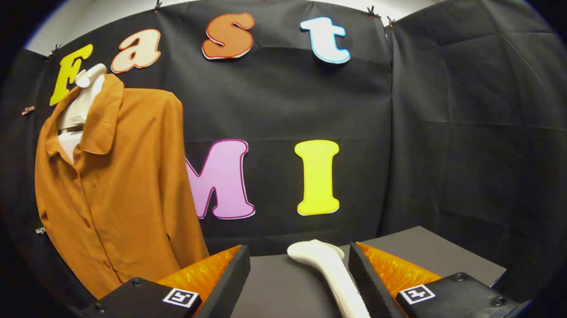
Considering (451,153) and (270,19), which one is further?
(270,19)

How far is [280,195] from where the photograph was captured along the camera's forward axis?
2.447 feet

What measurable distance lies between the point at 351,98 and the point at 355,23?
0.483 m

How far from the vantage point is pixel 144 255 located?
22.2 centimetres

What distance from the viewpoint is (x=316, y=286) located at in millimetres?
283

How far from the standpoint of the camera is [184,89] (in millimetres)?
643

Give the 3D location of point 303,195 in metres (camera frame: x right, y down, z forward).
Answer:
(0.074, 0.156, 0.767)

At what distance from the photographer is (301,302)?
245 millimetres

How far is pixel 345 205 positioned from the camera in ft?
2.662

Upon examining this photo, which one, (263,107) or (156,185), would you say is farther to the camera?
(263,107)

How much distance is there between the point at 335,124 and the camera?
0.781m

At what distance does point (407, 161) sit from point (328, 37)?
27.72 inches

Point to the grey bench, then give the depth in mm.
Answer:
(281,305), 241 mm

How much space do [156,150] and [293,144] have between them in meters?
0.538

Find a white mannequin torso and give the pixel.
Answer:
(75, 115)

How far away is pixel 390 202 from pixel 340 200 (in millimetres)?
265

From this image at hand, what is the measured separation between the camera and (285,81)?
0.727 m

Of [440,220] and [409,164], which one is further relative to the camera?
[409,164]

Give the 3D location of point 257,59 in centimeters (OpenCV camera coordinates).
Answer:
(-10.3, -42.5, 69.6)
